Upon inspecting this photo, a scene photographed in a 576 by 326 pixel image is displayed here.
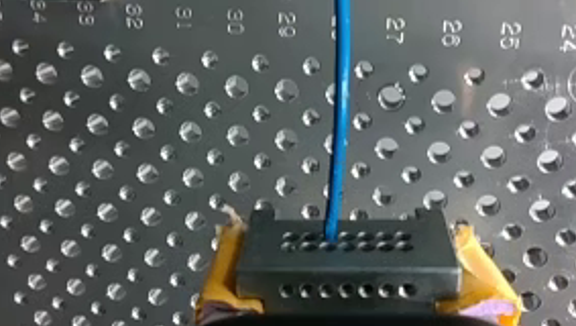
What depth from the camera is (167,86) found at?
0.25m

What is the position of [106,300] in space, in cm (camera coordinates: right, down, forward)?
(-8.3, 6.3, 29.2)

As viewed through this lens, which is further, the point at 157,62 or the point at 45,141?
the point at 45,141

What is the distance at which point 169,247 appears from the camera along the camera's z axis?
0.27 m

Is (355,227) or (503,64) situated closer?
(355,227)

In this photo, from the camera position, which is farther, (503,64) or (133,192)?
(133,192)

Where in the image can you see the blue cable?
[340, 53]

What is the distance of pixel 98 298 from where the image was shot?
293mm

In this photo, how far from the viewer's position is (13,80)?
10.34 inches

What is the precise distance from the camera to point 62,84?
0.26 meters

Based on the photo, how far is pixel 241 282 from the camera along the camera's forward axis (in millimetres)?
112

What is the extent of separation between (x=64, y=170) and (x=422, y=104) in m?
0.15

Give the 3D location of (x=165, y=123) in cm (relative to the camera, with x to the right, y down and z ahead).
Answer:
(-4.9, -1.6, 25.3)

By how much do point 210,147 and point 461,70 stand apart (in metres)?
0.10

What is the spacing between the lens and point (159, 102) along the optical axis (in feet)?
0.82

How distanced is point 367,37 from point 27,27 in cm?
13.6

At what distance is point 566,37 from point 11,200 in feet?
0.79

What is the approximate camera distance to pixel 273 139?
0.24 meters
